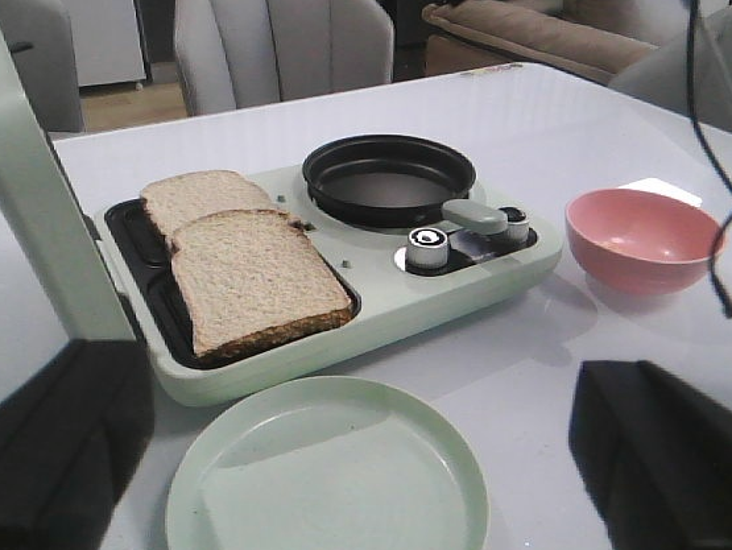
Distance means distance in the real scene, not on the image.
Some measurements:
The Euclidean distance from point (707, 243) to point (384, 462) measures 0.356 m.
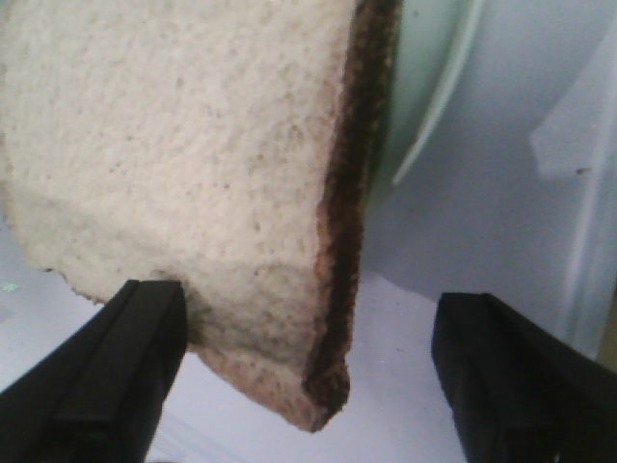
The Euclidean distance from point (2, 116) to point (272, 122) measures 0.104 m.
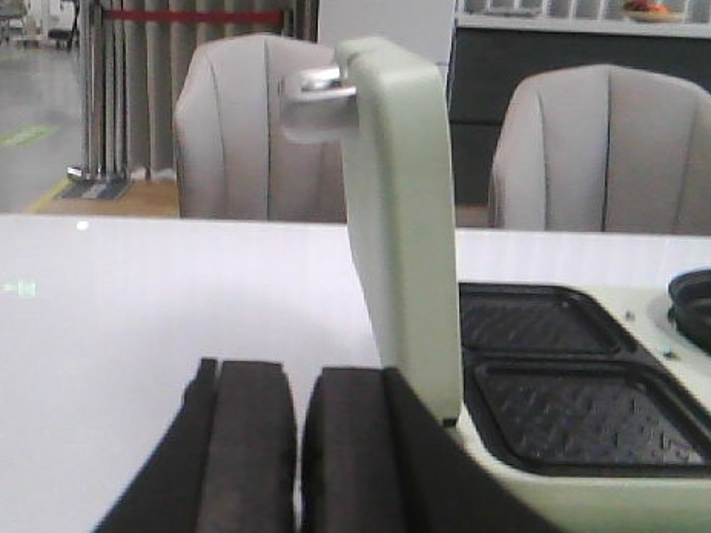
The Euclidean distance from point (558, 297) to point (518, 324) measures 0.065 m.
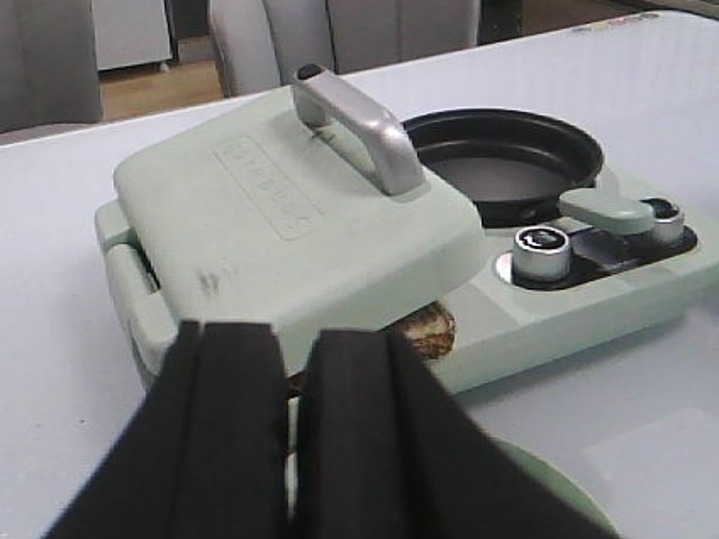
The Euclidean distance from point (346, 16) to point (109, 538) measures 1.466 m.
